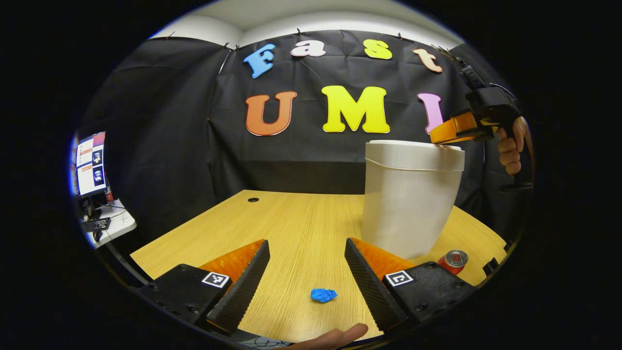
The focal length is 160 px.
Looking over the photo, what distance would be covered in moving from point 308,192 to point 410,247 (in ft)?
1.851

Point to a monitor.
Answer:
(90, 163)

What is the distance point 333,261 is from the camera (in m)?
0.281

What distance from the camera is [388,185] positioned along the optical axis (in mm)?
226

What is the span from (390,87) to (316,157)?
60.3 cm

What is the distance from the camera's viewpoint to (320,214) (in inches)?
19.80

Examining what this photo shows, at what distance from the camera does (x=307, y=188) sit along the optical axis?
0.748 meters

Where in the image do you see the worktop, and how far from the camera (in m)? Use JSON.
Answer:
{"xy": [291, 218], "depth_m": 0.469}

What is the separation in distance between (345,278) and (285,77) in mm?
1026

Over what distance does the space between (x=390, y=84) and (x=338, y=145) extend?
51.1 centimetres

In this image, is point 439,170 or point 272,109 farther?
point 272,109

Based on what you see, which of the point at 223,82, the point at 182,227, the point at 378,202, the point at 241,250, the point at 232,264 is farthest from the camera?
the point at 223,82

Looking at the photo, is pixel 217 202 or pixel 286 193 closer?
pixel 286 193

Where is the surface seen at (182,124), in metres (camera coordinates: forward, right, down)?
(0.573, -0.681, -0.341)

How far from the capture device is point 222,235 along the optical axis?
0.355 m

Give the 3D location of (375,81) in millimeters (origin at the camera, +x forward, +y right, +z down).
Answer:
(607, 350, -586)

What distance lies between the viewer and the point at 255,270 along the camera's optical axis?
94 mm

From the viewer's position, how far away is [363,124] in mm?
662

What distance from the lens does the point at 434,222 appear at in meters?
0.215
